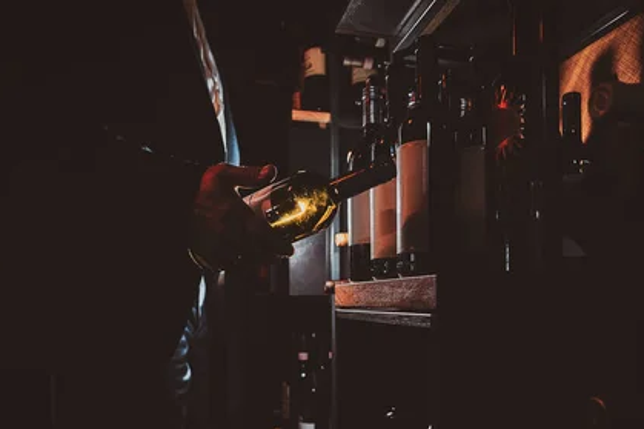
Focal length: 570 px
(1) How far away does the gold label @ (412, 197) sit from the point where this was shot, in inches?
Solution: 28.0 inches
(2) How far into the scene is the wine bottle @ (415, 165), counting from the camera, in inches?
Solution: 28.5 inches
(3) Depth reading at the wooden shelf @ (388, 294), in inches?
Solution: 28.5 inches
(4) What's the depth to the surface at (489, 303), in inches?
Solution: 23.0 inches
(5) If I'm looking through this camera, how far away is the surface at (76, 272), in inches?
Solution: 30.1 inches
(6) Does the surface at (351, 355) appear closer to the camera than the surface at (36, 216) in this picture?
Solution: no
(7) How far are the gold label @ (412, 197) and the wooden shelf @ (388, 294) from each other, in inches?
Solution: 5.0 inches
